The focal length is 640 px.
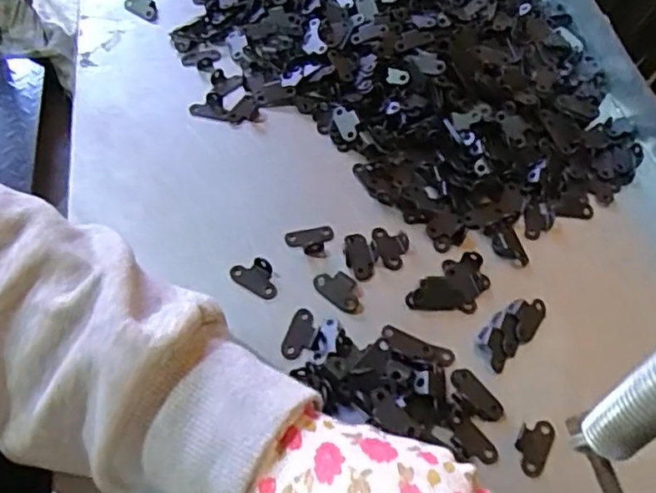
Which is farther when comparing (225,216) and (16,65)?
(16,65)

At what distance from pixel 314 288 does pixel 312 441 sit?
128mm

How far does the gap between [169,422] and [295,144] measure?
226 mm

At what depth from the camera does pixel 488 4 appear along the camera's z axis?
0.480m

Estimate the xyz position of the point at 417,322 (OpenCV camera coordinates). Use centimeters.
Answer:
(4.9, 4.1, 35.9)

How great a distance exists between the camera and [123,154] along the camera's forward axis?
1.324 feet

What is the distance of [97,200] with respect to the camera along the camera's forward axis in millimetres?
390

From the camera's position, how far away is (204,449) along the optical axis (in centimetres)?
24.0

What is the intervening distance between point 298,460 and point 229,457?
2.5 cm

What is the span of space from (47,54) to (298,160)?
123.2cm

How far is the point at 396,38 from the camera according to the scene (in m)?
0.446

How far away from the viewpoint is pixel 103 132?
415mm

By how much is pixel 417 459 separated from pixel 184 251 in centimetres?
18.3

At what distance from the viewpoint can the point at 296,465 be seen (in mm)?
237

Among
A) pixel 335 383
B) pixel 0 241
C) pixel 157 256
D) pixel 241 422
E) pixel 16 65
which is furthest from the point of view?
pixel 16 65

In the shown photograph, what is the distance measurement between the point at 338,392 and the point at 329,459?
0.282ft

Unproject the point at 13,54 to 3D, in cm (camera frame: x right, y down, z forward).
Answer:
(-72.5, -44.0, 140.2)

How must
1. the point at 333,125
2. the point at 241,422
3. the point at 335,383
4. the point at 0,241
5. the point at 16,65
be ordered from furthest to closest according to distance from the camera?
1. the point at 16,65
2. the point at 333,125
3. the point at 335,383
4. the point at 0,241
5. the point at 241,422

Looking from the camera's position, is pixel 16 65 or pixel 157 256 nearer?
pixel 157 256

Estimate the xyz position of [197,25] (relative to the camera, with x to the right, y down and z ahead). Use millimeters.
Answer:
(-100, -169, 470)

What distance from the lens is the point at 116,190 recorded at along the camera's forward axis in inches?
15.33

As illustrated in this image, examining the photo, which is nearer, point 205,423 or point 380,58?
point 205,423

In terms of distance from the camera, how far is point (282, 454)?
9.46 inches
